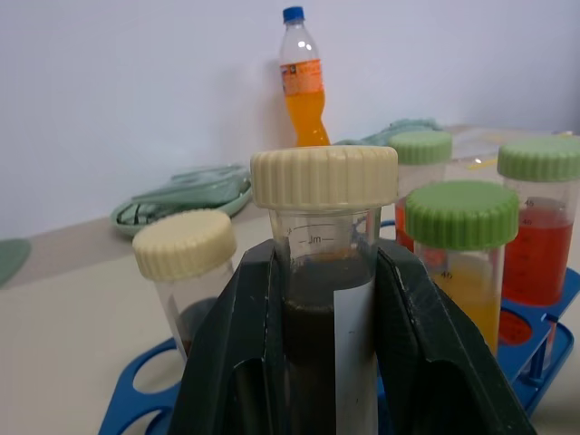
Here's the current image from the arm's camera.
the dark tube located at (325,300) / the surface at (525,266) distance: 14 cm
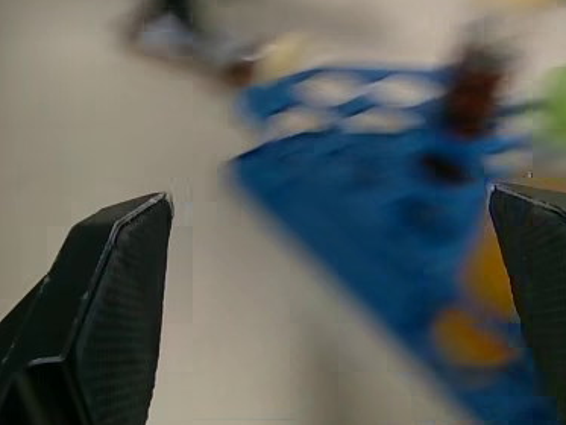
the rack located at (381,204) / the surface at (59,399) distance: 19 cm
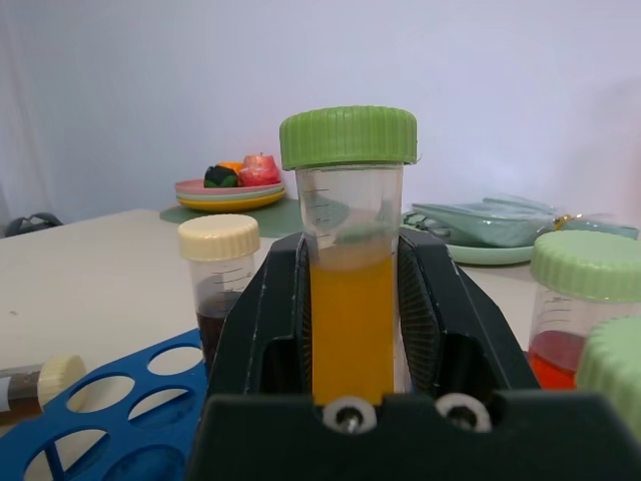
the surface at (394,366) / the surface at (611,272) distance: 7 cm
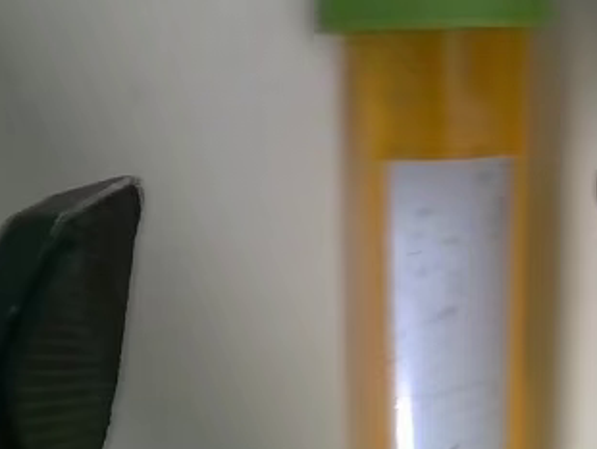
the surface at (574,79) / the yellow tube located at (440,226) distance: 3 cm
